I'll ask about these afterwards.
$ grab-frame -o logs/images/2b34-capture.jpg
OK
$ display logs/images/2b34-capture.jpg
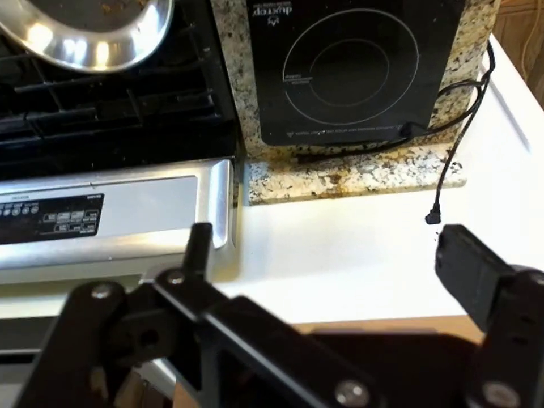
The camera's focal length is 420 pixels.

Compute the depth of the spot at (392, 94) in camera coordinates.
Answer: 68.4 cm or so.
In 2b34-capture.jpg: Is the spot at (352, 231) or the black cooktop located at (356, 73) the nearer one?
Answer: Looks like the black cooktop located at (356, 73).
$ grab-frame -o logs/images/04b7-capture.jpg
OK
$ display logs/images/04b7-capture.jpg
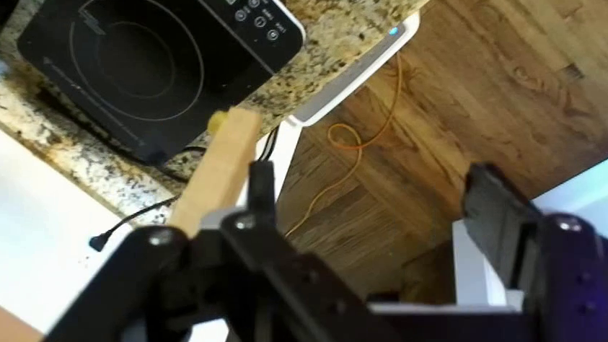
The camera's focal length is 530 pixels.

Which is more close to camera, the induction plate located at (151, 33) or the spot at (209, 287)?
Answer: Should be the spot at (209, 287).
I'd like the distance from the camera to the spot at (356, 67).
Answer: 128.9 cm.
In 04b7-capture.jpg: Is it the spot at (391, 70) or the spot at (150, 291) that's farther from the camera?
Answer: The more distant is the spot at (391, 70).
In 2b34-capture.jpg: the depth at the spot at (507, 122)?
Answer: Depth: 89.7 cm.
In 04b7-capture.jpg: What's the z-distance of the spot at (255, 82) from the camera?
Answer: Close to 74.4 cm.
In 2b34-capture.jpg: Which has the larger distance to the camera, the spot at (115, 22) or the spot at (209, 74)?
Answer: I think the spot at (209, 74).
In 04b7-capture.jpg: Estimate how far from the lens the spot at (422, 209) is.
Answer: Looks like 217.6 cm.
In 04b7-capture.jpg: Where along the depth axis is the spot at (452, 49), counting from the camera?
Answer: Around 175.0 cm.
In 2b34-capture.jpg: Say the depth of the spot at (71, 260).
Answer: The depth is 63.5 cm.
